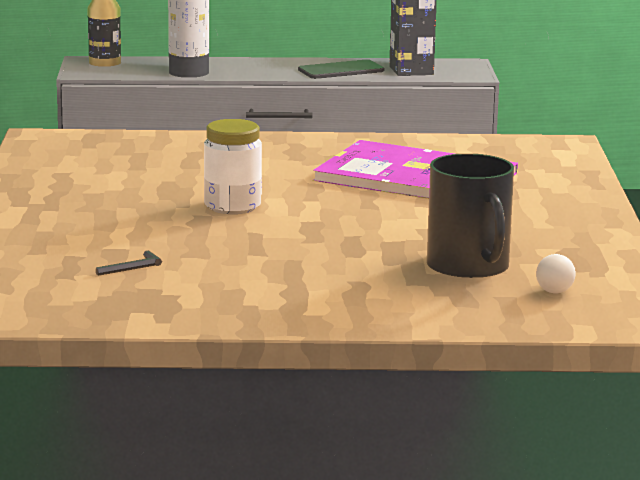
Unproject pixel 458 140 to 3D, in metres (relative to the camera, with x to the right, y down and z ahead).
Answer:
(0.176, -0.127, 2.489)

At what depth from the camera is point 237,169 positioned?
2.177 meters

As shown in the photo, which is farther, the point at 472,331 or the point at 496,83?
the point at 496,83

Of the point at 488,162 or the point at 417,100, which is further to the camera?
the point at 417,100

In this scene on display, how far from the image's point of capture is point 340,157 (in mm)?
2367

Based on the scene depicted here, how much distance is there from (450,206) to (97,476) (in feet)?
4.552

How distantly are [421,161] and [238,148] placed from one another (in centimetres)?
28.2

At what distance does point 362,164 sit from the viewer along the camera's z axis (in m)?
2.342

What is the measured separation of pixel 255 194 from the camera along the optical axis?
220.1 centimetres

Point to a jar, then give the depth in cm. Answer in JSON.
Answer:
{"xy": [232, 166], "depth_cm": 217.5}

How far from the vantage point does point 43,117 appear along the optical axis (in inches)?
181.23

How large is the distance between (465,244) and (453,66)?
5.894 feet

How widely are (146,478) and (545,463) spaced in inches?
26.44

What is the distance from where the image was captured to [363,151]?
239.2cm

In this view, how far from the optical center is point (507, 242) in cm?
203.5

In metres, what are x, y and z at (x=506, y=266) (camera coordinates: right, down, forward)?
(0.195, 0.028, 2.045)

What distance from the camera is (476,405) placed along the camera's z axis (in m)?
3.518

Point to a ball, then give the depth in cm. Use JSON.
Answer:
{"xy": [555, 273], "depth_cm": 196.1}

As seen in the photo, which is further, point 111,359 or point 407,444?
point 407,444
